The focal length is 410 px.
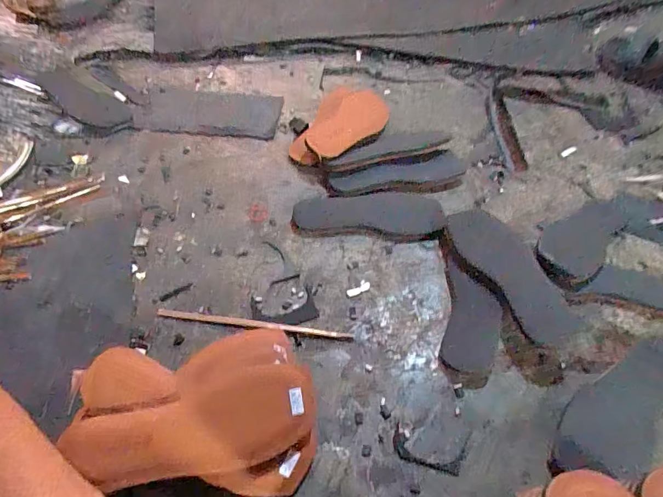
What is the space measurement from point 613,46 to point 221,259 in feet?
3.30

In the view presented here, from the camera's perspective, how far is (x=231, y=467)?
0.39 m

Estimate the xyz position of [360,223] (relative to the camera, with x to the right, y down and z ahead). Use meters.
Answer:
(0.045, -0.039, 0.634)

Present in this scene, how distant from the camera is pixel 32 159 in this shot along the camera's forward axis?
2.313 ft

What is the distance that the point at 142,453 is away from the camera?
0.37m

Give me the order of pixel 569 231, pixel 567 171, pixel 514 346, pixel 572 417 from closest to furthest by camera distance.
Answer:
1. pixel 572 417
2. pixel 514 346
3. pixel 569 231
4. pixel 567 171

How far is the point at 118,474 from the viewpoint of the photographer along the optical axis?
1.201 ft

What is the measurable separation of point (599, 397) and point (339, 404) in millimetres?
301

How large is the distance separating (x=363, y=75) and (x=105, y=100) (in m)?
0.54

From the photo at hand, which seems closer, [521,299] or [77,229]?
[521,299]

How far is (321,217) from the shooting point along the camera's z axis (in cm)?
64.1

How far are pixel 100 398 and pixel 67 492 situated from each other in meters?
0.10

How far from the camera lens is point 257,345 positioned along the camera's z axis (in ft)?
1.54

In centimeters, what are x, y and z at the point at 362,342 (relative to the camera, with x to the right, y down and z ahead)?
(3.9, 11.9, 51.0)

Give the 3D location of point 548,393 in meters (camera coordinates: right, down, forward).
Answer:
(0.251, 0.168, 0.470)

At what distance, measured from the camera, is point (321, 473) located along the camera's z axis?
42.2cm

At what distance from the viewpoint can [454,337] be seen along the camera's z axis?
512mm

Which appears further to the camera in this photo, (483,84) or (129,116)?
(483,84)

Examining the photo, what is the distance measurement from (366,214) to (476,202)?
0.19 meters

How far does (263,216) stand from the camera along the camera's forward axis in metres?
0.65

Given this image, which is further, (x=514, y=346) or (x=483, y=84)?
(x=483, y=84)

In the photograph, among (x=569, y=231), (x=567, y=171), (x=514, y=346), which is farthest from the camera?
(x=567, y=171)

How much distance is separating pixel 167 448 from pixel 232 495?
0.08 meters
